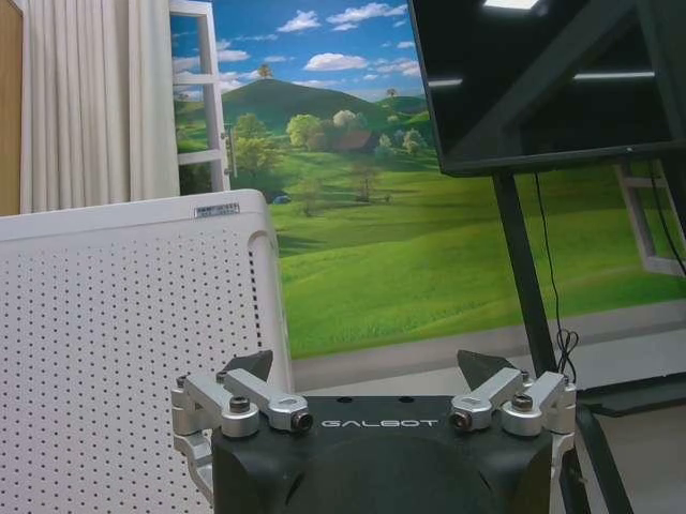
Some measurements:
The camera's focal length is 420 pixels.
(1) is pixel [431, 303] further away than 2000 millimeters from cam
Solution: no
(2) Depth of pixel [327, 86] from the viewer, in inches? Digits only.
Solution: 51.2
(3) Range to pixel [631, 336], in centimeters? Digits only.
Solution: 118.7
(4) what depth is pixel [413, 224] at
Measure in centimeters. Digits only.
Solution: 122.4
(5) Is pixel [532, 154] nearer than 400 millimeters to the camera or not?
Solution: no
